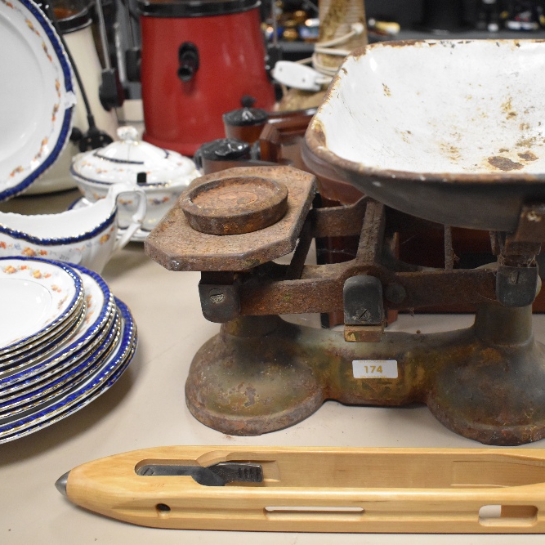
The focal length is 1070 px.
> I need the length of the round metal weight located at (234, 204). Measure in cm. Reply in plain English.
The actual length of the round metal weight located at (234, 204) is close to 7.4 cm.
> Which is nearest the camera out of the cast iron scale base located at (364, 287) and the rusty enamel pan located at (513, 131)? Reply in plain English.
The cast iron scale base located at (364, 287) and the rusty enamel pan located at (513, 131) differ in depth, and the closer of them is the cast iron scale base.
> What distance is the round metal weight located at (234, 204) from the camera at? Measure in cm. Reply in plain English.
The round metal weight located at (234, 204) is at a depth of 74.9 cm.
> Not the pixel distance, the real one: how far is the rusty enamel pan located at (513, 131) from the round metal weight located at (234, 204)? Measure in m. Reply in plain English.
The distance of the rusty enamel pan located at (513, 131) from the round metal weight located at (234, 204) is about 0.229 m.
